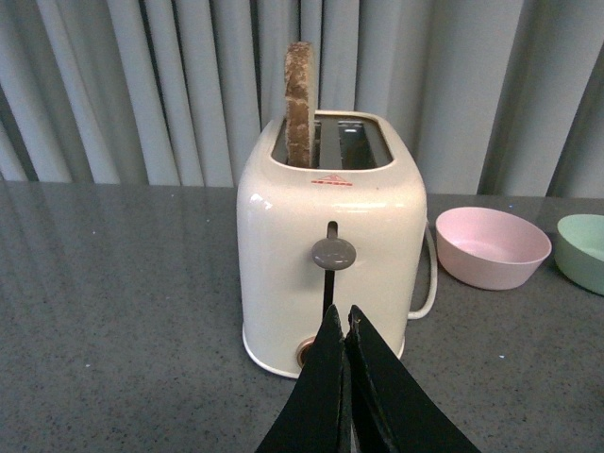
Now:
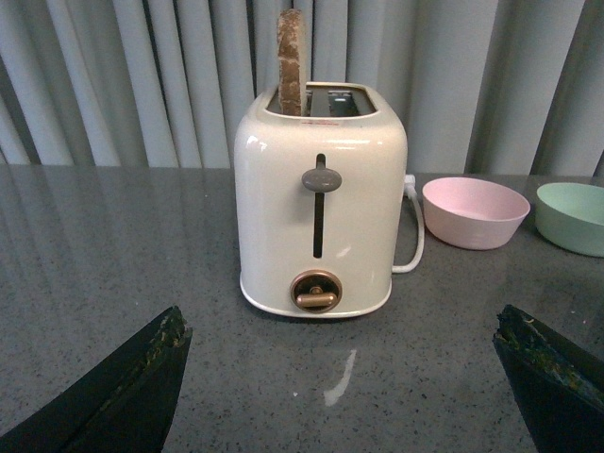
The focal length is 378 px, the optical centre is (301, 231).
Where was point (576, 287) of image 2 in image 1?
[601, 337]
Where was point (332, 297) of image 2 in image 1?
hidden
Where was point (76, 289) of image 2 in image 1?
[69, 336]
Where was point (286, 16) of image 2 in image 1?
[294, 52]
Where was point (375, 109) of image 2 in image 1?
[390, 156]
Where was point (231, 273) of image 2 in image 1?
[233, 317]
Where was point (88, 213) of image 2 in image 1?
[84, 241]
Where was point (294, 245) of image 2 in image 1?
[302, 311]
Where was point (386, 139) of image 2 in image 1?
[403, 201]
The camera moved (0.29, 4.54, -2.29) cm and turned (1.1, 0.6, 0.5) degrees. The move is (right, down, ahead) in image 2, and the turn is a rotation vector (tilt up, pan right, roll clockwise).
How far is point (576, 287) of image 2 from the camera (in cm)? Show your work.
In image 1: (601, 337)
Lens distortion: small
With the camera's turn undone = (601, 337) rotated by (-1.1, -0.6, -0.5) degrees = (597, 341)
Parallax in y = 341 − 287 = 54 px
Pixels from centre = 341 − 231 = 110 px
Depth = (focal length × move down − pixels from centre × move ahead) / parallax = (378 × 4.54 − 110 × (-2.29)) / 54 = (1716.12 − (-251.9)) / 54 = 1968.02 / 54 = 36.4 cm
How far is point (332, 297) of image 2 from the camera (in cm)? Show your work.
In image 1: hidden, so can't triangulate
Depth by eye ≈ 26.7 cm
